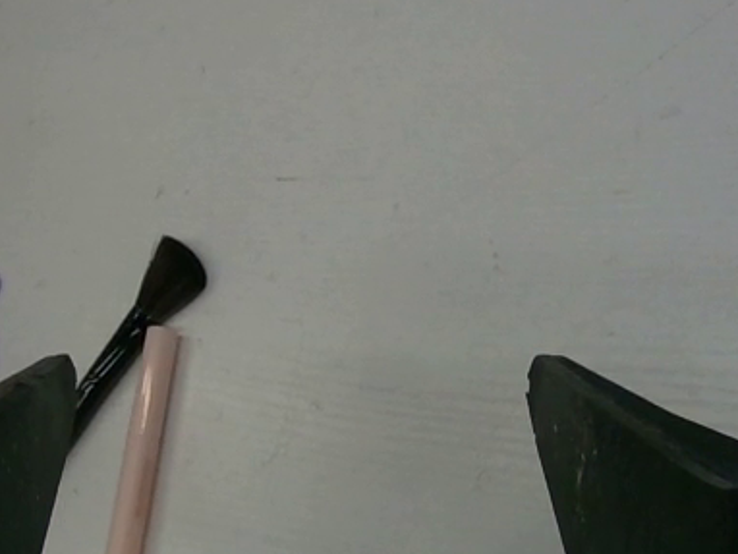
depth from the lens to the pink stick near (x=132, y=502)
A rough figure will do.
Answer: Approximately 11 inches.
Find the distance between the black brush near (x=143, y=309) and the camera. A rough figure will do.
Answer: I'd say 12 inches.
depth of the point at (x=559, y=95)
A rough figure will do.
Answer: 12 inches from the camera.
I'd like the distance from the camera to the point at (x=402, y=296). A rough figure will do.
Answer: Somewhere near 11 inches.
